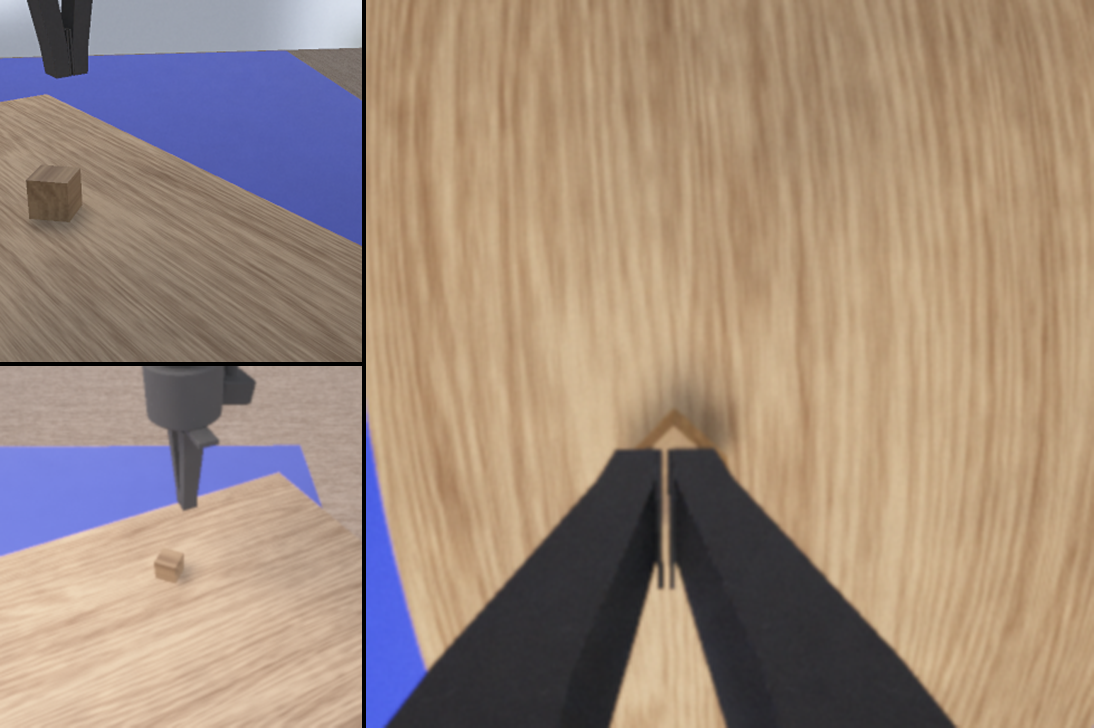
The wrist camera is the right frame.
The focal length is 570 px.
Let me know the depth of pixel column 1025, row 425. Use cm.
25 centimetres
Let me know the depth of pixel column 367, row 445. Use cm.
23 centimetres
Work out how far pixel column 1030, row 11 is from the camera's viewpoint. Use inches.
9 inches
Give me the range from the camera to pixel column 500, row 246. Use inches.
9 inches
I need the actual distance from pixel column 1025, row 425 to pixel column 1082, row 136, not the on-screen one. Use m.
0.15 metres
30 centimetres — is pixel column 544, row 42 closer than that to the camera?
yes
